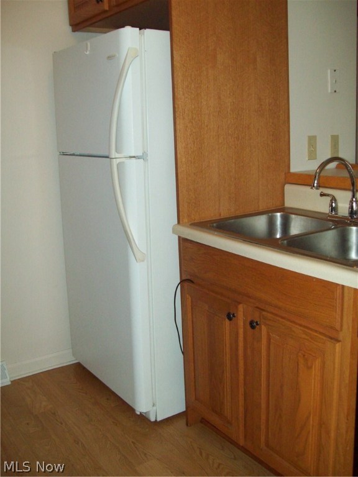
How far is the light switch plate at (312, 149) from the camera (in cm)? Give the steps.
Endpoints: (312, 135), (312, 160)
Real span ≈ 12.1 cm
Span in the image = 160 - 135 = 25 px
Focal length ≈ 500 px
Distance from the camera = focal length × real span / span in the image = 500 × 12.1 / 25 = 242.0 cm
